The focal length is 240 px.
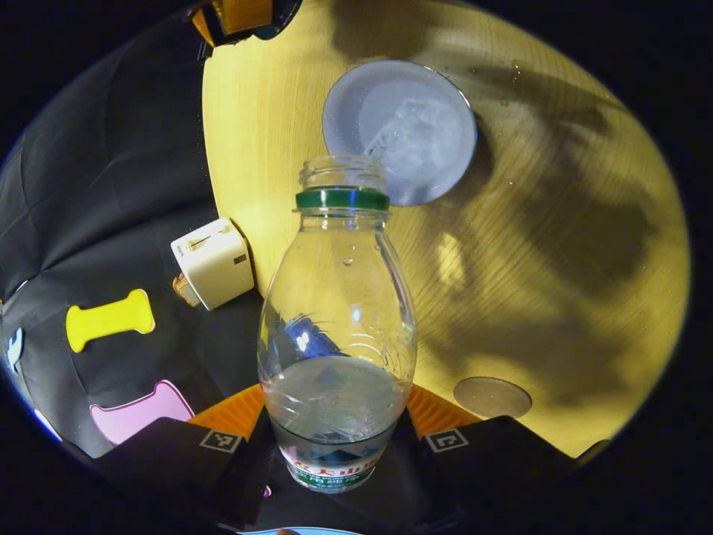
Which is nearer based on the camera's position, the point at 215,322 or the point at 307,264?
the point at 307,264

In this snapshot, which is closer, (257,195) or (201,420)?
(201,420)

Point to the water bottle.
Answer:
(336,327)

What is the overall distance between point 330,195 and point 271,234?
32.2cm

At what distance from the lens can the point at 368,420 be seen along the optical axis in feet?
0.234

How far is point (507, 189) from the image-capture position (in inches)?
4.01

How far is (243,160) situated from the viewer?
0.310 meters

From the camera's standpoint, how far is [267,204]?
1.065 feet

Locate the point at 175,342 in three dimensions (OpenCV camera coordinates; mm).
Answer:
(-405, 197, 399)

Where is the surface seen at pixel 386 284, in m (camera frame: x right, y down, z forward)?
(0.010, 0.006, 0.076)

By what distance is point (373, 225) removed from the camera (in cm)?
7.8

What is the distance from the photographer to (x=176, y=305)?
0.458 m

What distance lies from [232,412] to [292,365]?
0.045m

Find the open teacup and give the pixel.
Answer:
(400, 130)

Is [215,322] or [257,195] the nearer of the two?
[257,195]

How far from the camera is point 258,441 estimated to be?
2.38 inches

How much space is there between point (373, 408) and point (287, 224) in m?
0.291

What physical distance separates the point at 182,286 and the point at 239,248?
0.598 ft

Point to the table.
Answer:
[565,245]

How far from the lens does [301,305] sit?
0.071m
